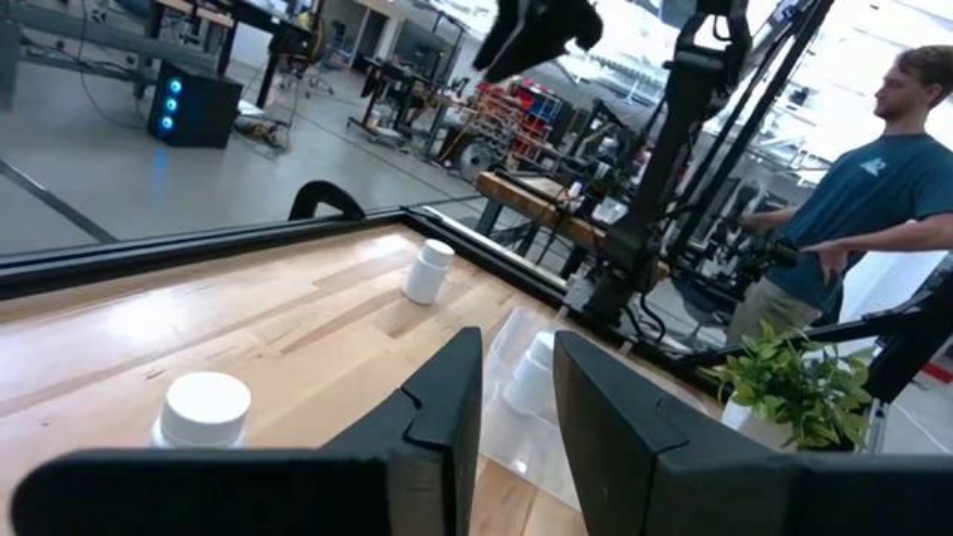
**Question:** To reach the bottle near (200, 423), how far do I go left or right, up or down, forward or back?
(1) 13.8 centimetres to the right, then 8.5 centimetres down, then 8.5 centimetres forward
(2) 13.8 centimetres to the left, then 8.5 centimetres up, then 8.5 centimetres forward
(3) 13.8 centimetres to the right, then 8.5 centimetres up, then 8.5 centimetres forward
(4) 13.8 centimetres to the left, then 8.5 centimetres down, then 8.5 centimetres forward
**Answer:** (4) 13.8 centimetres to the left, then 8.5 centimetres down, then 8.5 centimetres forward

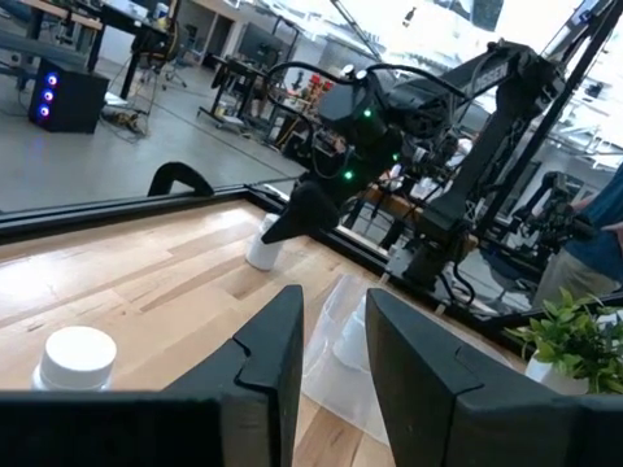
**Question:** To reach the bottle near (74, 367), how far do I go left or right, up or down, forward or back?
(1) 13.1 centimetres to the left, then 8.6 centimetres up, then 8.8 centimetres forward
(2) 13.1 centimetres to the right, then 8.6 centimetres up, then 8.8 centimetres forward
(3) 13.1 centimetres to the left, then 8.6 centimetres down, then 8.8 centimetres forward
(4) 13.1 centimetres to the right, then 8.6 centimetres down, then 8.8 centimetres forward
**Answer:** (3) 13.1 centimetres to the left, then 8.6 centimetres down, then 8.8 centimetres forward

